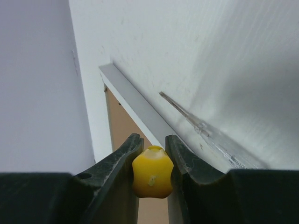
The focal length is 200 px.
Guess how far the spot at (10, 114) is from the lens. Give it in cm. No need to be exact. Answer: Somewhere near 61 centimetres.
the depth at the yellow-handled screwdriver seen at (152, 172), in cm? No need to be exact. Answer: Maybe 10 centimetres.
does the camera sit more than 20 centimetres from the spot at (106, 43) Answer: Yes
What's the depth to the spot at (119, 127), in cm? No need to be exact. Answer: Roughly 37 centimetres.
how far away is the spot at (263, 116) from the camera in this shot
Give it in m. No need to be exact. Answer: The camera is 0.13 metres from the spot at (263, 116).
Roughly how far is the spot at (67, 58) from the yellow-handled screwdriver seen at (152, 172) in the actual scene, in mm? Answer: Looks like 559 millimetres.
